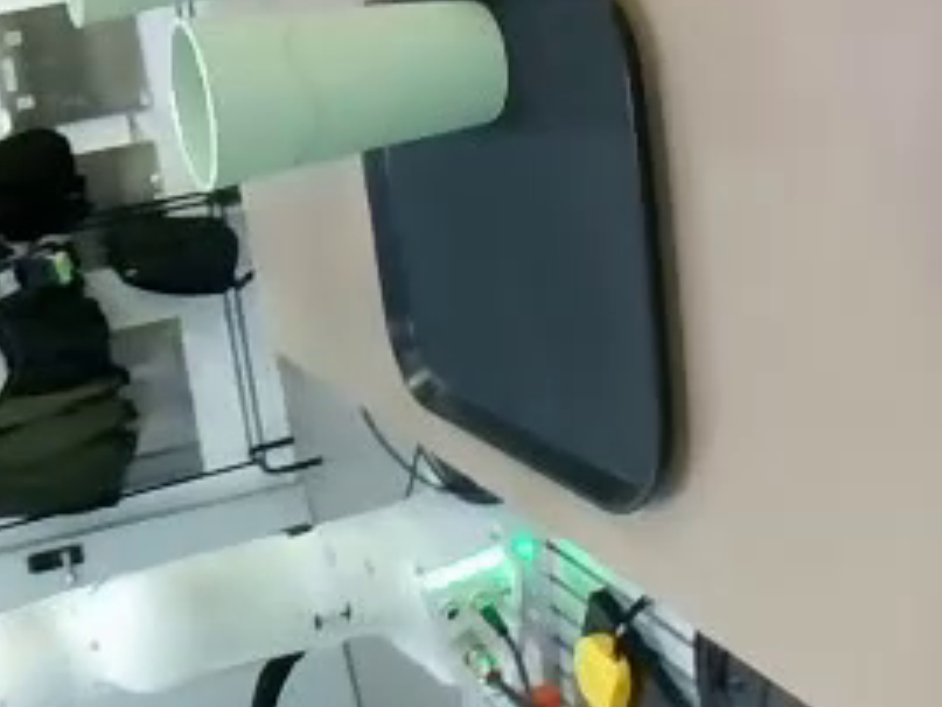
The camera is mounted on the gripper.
The width of the cup @ (285, 92) is 71 millimetres.
